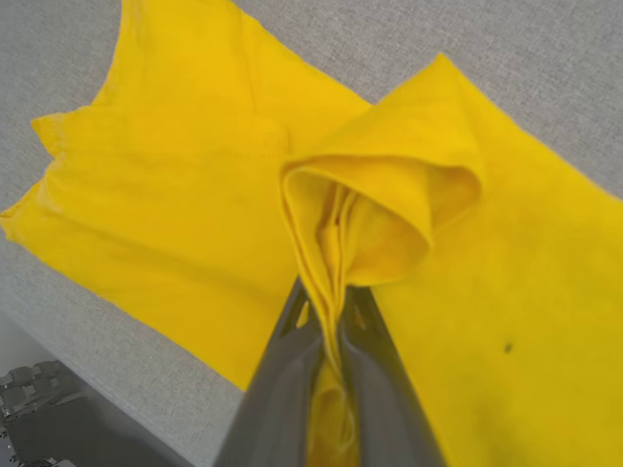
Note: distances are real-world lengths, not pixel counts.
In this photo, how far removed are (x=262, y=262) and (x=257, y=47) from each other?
0.099 metres

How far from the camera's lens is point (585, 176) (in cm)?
16.8

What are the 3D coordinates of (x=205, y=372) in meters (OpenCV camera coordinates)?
(-0.054, 0.071, 0.203)

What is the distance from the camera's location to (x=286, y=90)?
0.181m

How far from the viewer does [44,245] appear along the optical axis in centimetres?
20.5

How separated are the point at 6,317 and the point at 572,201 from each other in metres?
0.306

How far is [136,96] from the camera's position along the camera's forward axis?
0.618ft

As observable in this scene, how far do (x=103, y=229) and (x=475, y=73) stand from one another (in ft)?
0.618

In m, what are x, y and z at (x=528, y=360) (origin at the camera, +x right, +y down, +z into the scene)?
(0.089, 0.052, 0.160)

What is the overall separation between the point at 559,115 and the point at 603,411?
0.411ft

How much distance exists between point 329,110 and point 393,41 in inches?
1.88

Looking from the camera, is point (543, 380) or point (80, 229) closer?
point (543, 380)

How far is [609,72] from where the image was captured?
172mm

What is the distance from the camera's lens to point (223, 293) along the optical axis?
184mm

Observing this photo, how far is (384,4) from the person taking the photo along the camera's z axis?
0.624ft

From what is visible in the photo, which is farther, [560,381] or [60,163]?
[60,163]

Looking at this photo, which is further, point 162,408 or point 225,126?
point 162,408

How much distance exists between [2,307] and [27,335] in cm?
2.5

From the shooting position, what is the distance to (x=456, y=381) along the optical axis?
6.43 inches

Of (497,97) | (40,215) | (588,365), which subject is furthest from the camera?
(40,215)

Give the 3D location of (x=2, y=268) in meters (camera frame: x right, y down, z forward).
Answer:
(-0.183, 0.021, 0.233)

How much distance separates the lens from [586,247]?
157 mm

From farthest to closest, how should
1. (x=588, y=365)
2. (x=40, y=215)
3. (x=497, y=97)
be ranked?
(x=40, y=215) → (x=497, y=97) → (x=588, y=365)
